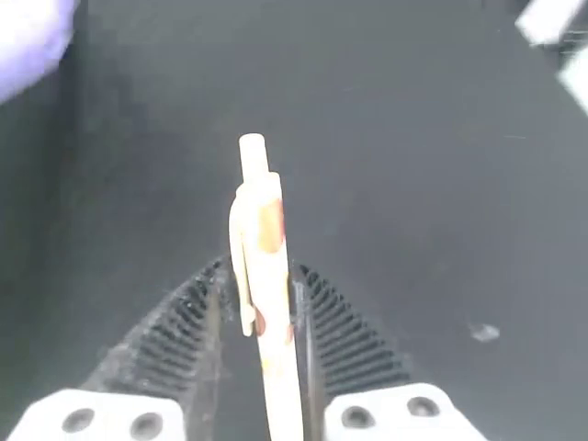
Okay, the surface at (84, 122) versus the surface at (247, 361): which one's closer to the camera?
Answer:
the surface at (84, 122)
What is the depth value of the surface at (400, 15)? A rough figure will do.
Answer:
about 243 millimetres
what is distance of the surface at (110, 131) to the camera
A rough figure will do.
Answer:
about 220 millimetres
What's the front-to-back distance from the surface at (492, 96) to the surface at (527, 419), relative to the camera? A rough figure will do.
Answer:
about 43 millimetres
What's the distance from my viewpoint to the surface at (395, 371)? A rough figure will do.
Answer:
about 88 millimetres
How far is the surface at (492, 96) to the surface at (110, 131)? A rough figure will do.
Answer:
about 228 millimetres
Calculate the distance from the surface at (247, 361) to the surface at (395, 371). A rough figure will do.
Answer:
about 181 millimetres
